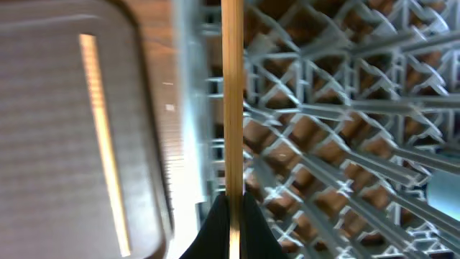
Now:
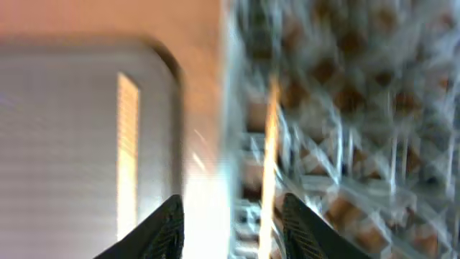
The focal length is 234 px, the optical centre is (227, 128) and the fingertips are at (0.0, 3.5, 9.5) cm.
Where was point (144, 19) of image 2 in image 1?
out of view
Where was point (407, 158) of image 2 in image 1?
[359, 79]
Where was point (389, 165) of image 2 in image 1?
[344, 89]
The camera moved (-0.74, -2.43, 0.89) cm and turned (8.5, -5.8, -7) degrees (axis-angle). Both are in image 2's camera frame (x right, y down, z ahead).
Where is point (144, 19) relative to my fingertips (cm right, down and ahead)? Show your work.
In image 1: out of view, so can't triangulate
Depth ≈ 24.9 cm
Right of the camera ≈ -9.0 cm
Down from the camera ≈ -11.7 cm
From the fingertips = (right, down, depth) - fingertips = (-9.0, -11.7, 24.9) - (0.0, 3.5, 9.5) = (-9.0, -15.2, 15.4) cm
Would the fingertips close on that exact spot? no
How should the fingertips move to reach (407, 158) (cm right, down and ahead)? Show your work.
In image 1: (359, 79)
Lens distortion: small
Corrected for the turn = (359, 79) rotated by (-8.5, 5.8, 7) degrees = (393, 131)
Shift in y = 131 - 158 = -27 px
Pixels from centre = 131 - 128 = 3 px
Depth = (focal length * move down - pixels from centre * move ahead) / shift = (234 * (-2.43) - 3 * 0.89) / (-27) = (-568.62 - 2.67) / (-27) = -571.29 / (-27) = 21.2 cm
Right of the camera ≈ 16.5 cm
Down from the camera ≈ 2.8 cm
From the fingertips = (right, down, depth) - fingertips = (16.5, 2.8, 21.2) - (0.0, 3.5, 9.5) = (16.5, -0.7, 11.7) cm
Would the fingertips close on that exact spot? no
